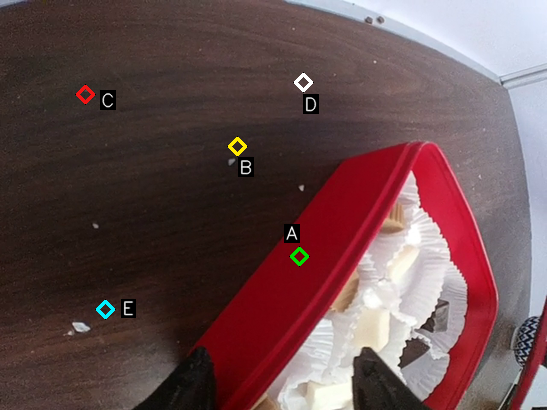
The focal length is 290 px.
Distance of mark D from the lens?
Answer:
6.7 in.
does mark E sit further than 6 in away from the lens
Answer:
No.
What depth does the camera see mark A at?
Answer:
4.9 in.
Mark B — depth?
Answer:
5.8 in.
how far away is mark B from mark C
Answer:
3.3 in.
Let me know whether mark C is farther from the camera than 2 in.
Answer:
Yes.
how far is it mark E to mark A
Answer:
3.6 in.
